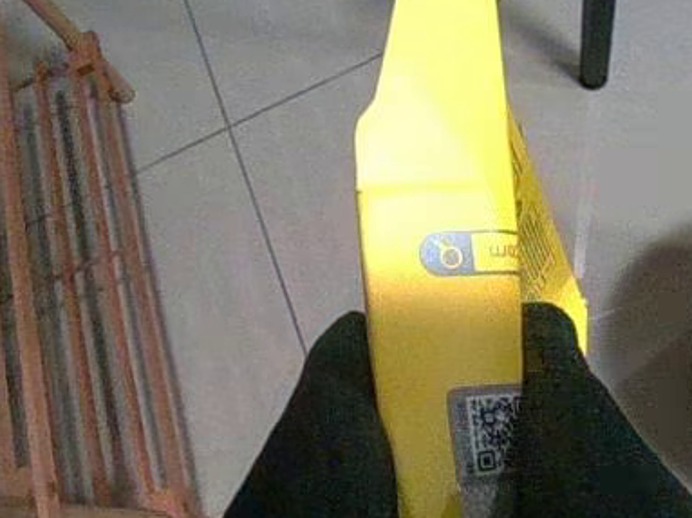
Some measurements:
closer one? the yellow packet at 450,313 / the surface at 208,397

The yellow packet at 450,313

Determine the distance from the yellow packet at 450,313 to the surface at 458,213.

1.2 cm

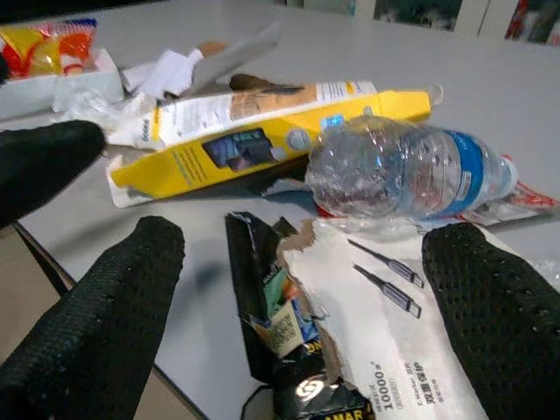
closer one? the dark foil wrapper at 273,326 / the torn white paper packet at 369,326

The torn white paper packet

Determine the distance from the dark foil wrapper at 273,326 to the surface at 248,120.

13.2 cm

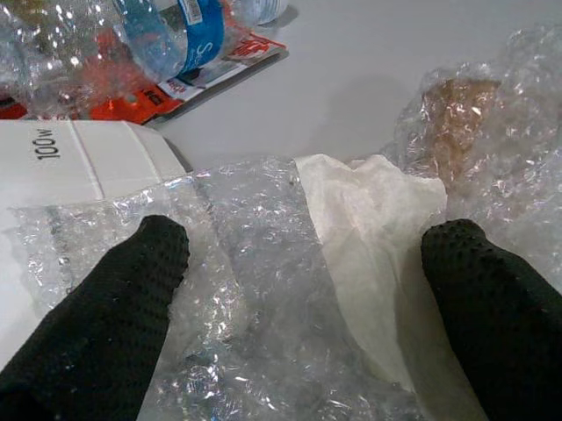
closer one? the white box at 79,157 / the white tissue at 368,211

The white tissue

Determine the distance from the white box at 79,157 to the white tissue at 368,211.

11.2 cm

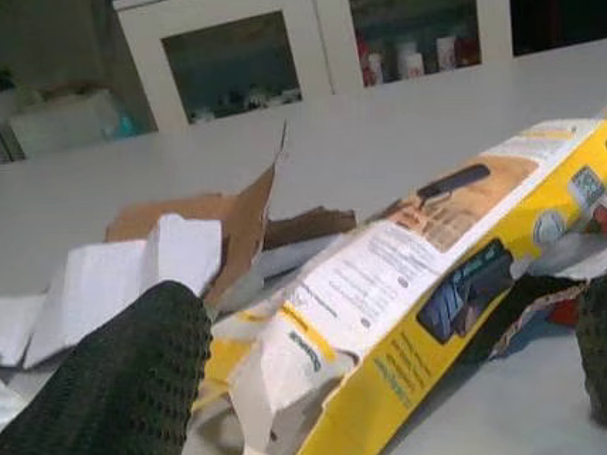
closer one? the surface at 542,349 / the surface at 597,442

The surface at 597,442

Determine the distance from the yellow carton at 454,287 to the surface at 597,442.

7.1 cm

